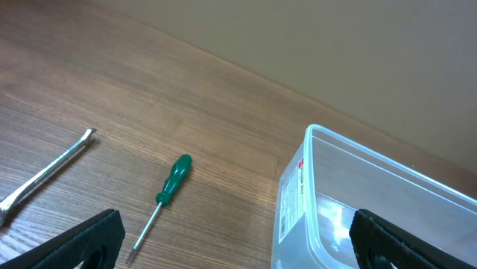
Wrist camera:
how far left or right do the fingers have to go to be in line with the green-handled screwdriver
0.068 m left

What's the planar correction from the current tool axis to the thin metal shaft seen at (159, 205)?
0.081 m left and 0.101 m down

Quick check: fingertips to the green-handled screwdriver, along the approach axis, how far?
0.169 m

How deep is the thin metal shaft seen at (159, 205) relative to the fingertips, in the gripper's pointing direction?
0.120 m

